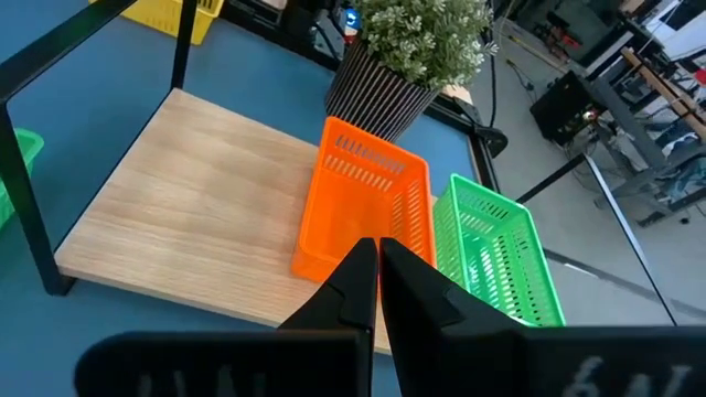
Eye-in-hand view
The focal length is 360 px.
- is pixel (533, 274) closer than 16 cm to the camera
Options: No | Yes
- No
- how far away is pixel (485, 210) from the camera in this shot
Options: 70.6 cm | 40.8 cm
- 40.8 cm
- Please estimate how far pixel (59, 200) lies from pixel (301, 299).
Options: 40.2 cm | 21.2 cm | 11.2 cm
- 21.2 cm
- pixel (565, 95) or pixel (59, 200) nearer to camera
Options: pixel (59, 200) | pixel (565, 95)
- pixel (59, 200)
